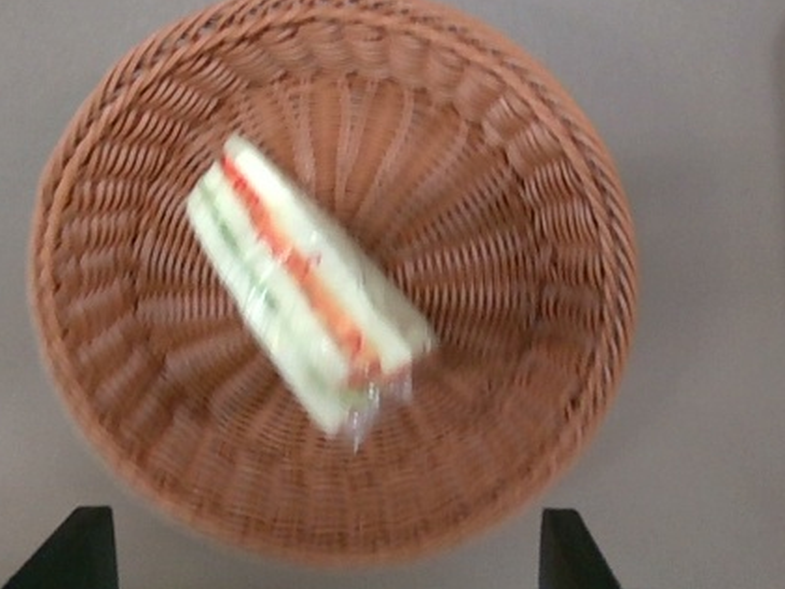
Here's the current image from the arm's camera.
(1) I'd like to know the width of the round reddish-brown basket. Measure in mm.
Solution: 289
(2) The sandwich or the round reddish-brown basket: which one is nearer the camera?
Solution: sandwich
